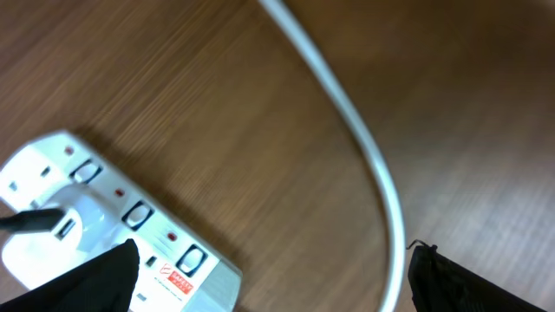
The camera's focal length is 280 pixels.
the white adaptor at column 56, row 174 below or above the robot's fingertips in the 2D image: Above.
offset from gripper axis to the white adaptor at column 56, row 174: 166 millimetres to the left, 30 millimetres down.
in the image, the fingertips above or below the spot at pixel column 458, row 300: Above.
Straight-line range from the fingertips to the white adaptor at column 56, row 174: 203 millimetres.
